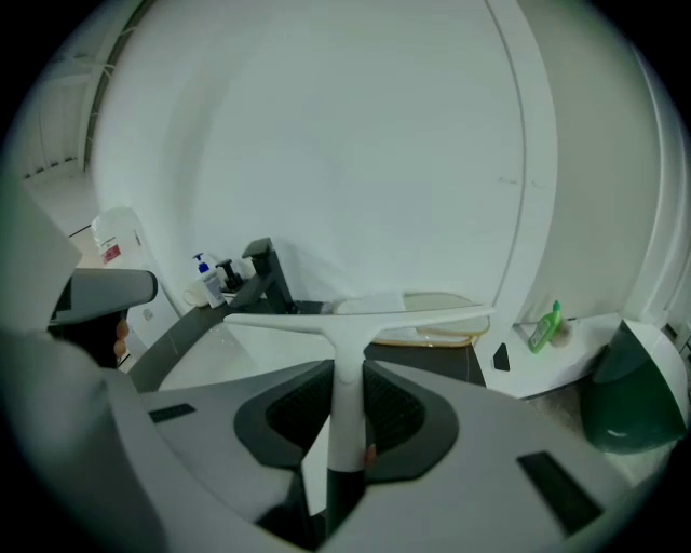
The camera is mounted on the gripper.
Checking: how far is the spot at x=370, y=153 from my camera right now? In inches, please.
9.4

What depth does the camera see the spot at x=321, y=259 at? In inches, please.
14.2

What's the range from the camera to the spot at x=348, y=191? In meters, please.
0.279

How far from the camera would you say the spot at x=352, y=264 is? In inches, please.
13.8

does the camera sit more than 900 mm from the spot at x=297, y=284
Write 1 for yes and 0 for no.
0

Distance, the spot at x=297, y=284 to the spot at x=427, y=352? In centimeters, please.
32.7

